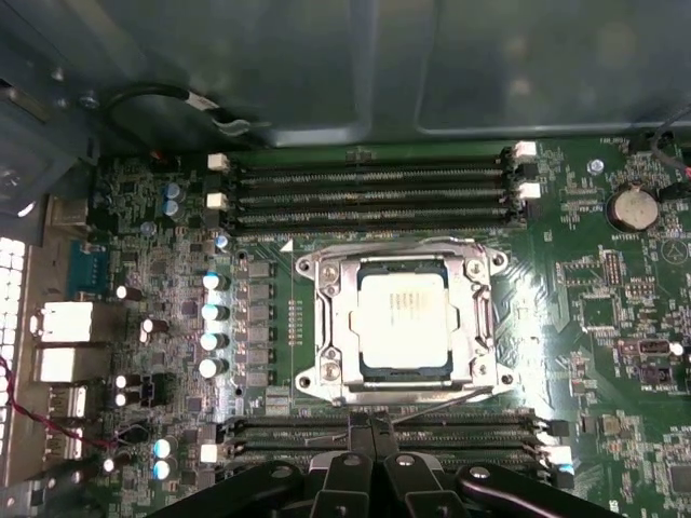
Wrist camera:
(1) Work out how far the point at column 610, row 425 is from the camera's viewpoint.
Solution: ~18.9 cm
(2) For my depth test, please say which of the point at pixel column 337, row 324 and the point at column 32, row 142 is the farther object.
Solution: the point at pixel column 337, row 324
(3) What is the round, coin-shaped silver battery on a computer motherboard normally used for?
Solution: Keeping the clock and settings powered
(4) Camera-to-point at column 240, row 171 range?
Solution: ~21.6 cm
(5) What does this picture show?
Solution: A black gripper reaches in over a green computer motherboard with a processor in its socket, long memory slots on two sides of it, and a metal case around it.
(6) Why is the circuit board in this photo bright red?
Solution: The circuit board is actually green, not red.
